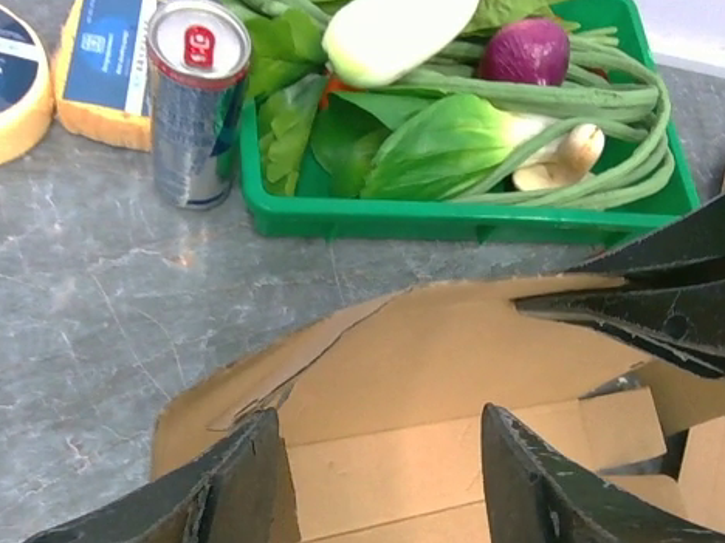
The lateral shift required before the jaws line up with the can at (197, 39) is 3.7 inches to the left.
The along-axis distance from the fingertips to the can works out to 9.4 inches.
